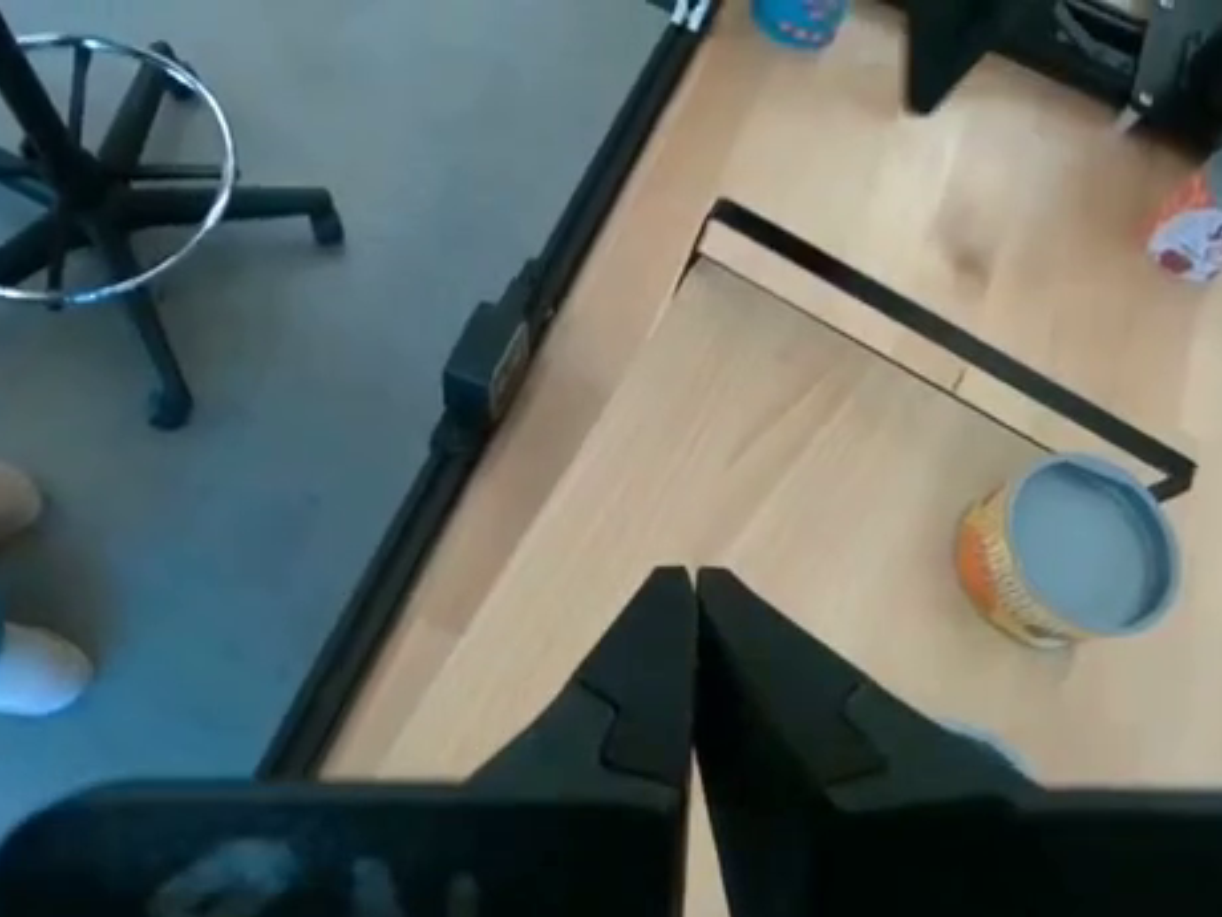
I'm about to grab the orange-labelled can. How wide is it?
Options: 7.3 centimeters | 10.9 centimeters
7.3 centimeters
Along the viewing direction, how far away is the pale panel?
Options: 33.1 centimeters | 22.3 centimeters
33.1 centimeters
